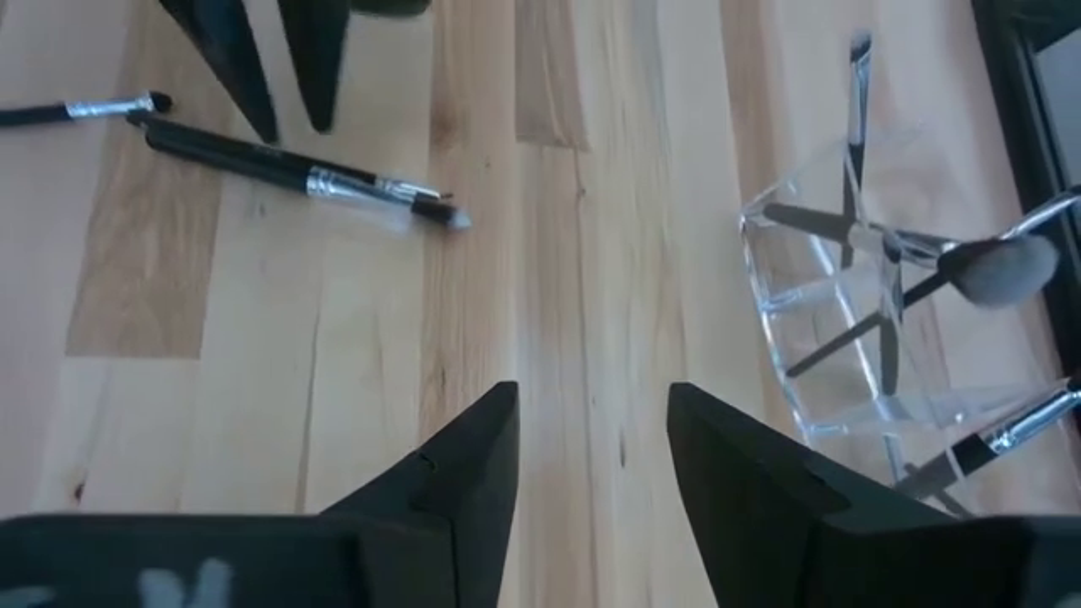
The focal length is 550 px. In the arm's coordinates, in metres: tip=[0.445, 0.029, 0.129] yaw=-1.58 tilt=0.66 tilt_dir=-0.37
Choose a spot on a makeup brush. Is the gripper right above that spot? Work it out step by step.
Makeup brush: at (152, 102)
Spot straight below the gripper: (481, 423)
Error right in the picture: about -0.145 m
Error up in the picture: about 0.131 m
Picture right, in the arm's axes = (cos(yaw), sin(yaw)) = (cos(-1.58), sin(-1.58)) = (-0.009, -1.000)
Picture up, in the arm's axes = (-sin(yaw), cos(yaw)) = (1.000, -0.009)
Move = error right * picture right + error up * picture up = -0.145 * (-0.009, -1.000) + 0.131 * (1.000, -0.009) = (0.132, 0.144) m
Goal = tip + move = (0.445, 0.029) + (0.132, 0.144) = (0.577, 0.173) m
Length of the move = sqrt(0.132^2 + 0.144^2) = 0.195 m
Lined up (within 0.02 m)? 0.195 >= 0.02, so no
